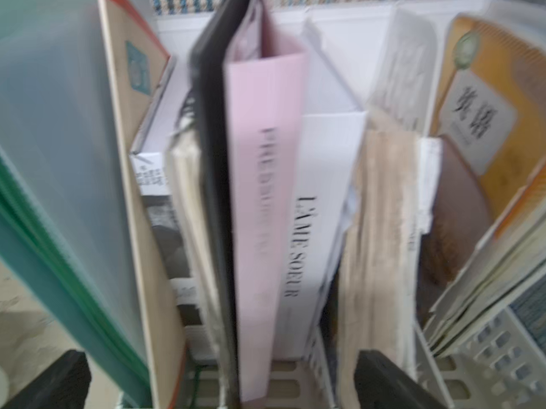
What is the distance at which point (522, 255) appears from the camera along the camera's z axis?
225mm

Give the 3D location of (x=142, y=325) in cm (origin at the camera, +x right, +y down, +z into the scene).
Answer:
(-8.6, 7.4, 17.4)

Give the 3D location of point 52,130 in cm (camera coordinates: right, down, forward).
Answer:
(-8.8, -2.8, 10.0)

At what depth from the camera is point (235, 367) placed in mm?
183

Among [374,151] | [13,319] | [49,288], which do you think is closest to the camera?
[49,288]

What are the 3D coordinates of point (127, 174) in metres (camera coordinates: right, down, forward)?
(-0.076, -0.014, 0.138)

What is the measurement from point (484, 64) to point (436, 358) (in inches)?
10.17

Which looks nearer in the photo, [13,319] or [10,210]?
[10,210]

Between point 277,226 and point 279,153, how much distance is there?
0.092 feet

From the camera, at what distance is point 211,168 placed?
9.1 centimetres

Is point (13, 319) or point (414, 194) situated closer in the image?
point (414, 194)

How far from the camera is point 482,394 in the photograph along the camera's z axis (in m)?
0.301

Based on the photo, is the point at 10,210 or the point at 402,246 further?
the point at 402,246

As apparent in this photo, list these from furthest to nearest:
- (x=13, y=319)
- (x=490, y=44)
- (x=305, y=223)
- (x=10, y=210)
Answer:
(x=13, y=319), (x=490, y=44), (x=305, y=223), (x=10, y=210)

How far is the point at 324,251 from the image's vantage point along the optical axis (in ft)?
0.665

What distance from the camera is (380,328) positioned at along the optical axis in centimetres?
21.0

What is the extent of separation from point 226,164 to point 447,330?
288mm

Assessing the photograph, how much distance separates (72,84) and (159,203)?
69mm

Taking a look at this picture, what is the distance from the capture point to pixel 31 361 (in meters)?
0.292

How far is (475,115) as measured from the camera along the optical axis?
0.879ft

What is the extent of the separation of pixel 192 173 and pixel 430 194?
0.179 metres

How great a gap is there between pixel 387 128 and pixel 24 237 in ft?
0.726

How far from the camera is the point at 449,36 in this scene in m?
0.307
